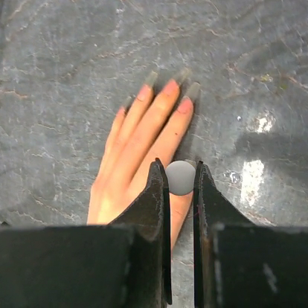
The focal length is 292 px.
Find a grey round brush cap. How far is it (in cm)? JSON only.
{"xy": [181, 178], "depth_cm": 12.5}
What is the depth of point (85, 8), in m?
0.256
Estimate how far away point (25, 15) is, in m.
0.314
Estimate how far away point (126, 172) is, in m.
0.209
